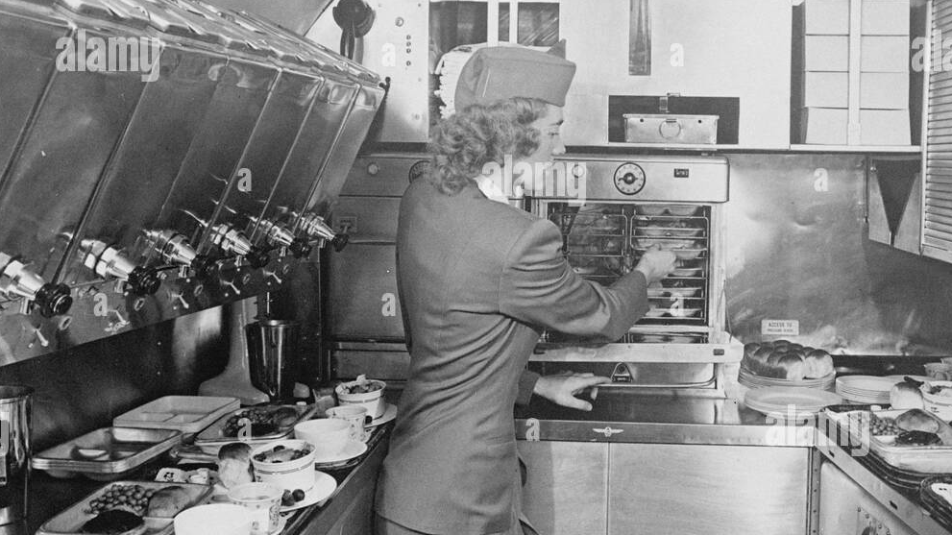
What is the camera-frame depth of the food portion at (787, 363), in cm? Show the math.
Edge pixels: (743, 356), (834, 369)
Real span across the view ~ 32.4 cm
Span in the image = sqrt((834 - 743)**2 + (369 - 356)**2) = 92 px
Focal length ~ 980 px
Depth = focal length * real span / span in the image = 980 * 32.4 / 92 = 345.1 cm
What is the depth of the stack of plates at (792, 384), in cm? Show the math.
Edge pixels: (738, 380), (834, 383)
Real span across the view ~ 33.6 cm
Span in the image = sqrt((834 - 738)**2 + (383 - 380)**2) = 96 px
Depth = focal length * real span / span in the image = 980 * 33.6 / 96 = 343.0 cm
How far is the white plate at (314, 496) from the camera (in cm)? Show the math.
Edge pixels: (284, 513), (326, 472)
Real span across the view ~ 13.8 cm
Span in the image = sqrt((326 - 284)**2 + (513 - 472)**2) = 59 px
Depth = focal length * real span / span in the image = 980 * 13.8 / 59 = 229.2 cm
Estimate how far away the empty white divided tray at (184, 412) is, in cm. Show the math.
Edge pixels: (120, 415), (230, 415)
Real span across the view ~ 31.7 cm
Span in the image = 230 - 120 = 110 px
Depth = focal length * real span / span in the image = 980 * 31.7 / 110 = 282.4 cm
